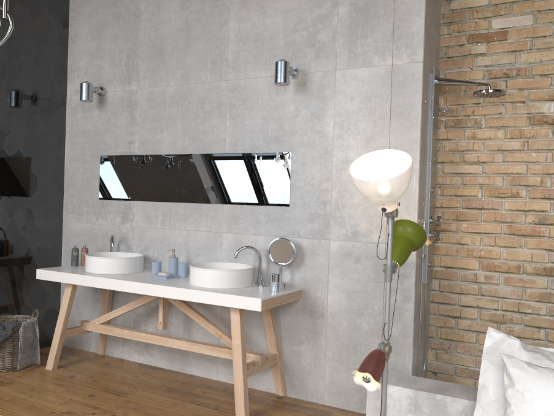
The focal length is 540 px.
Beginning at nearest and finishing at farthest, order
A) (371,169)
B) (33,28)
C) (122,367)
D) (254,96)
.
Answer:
(371,169), (254,96), (122,367), (33,28)

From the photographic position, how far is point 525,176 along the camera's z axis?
2.48 metres

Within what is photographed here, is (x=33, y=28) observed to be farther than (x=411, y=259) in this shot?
Yes

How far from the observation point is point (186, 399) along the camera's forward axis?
3645mm

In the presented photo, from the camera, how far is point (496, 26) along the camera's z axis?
2.55 m

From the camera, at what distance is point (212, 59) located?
410 centimetres

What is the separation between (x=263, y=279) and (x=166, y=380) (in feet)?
3.66

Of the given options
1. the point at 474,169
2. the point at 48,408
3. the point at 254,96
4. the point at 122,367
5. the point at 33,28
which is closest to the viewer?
the point at 474,169

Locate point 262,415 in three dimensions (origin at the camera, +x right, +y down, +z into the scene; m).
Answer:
(-0.09, 1.30, 3.42)

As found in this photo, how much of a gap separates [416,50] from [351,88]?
86 cm

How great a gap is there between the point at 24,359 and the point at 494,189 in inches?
138

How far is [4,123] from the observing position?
4.35 m

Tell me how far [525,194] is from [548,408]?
0.97 metres

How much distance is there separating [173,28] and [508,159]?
284 cm

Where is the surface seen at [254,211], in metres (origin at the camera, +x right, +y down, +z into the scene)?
(-0.16, 0.02, 3.91)

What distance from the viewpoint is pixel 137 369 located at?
4.25 m

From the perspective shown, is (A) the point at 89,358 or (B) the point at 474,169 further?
(A) the point at 89,358

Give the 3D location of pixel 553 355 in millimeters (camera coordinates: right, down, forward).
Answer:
(1111, 592, 2186)

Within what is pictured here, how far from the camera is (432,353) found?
2.67m

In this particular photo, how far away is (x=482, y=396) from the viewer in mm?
2209

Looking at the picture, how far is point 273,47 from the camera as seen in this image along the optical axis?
3.85 meters

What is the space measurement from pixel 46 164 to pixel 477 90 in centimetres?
364

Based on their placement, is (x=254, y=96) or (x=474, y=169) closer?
(x=474, y=169)
